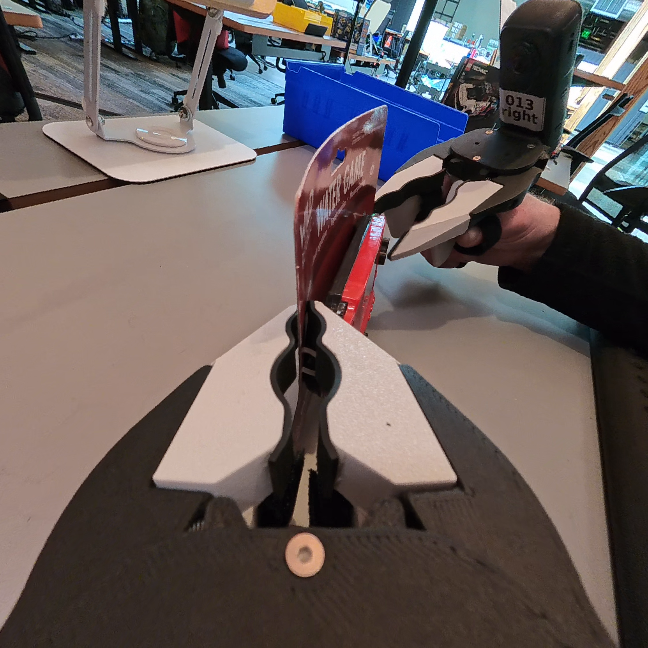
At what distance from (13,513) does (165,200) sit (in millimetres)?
300

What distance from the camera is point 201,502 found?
0.189ft

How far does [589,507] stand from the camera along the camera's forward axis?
8.41 inches

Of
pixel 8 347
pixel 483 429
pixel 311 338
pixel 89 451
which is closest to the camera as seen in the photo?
pixel 311 338

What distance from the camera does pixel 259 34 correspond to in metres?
1.94

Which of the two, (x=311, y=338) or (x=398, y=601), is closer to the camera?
(x=398, y=601)

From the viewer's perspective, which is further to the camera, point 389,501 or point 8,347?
point 8,347

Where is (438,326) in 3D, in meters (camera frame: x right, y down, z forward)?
(0.110, 0.004, 0.311)

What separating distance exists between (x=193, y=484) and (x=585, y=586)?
0.24 meters

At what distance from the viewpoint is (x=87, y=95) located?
0.34m

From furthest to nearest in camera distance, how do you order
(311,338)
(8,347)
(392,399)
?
(8,347), (311,338), (392,399)

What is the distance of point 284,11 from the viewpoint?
2242 millimetres

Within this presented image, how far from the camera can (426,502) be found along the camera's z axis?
60 mm

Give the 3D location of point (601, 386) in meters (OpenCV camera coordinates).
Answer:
(0.254, 0.059, 0.302)

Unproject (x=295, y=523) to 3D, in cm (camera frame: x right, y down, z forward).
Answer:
(-1.5, 10.3, 15.6)

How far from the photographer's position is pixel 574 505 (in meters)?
0.21

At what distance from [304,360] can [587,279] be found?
32.8 cm

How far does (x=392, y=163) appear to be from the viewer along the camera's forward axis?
535mm

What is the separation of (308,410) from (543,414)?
0.655 ft

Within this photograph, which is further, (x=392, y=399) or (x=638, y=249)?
(x=638, y=249)

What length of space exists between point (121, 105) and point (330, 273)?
3370 mm

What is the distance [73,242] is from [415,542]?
318 mm

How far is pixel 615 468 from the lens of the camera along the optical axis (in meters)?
0.23
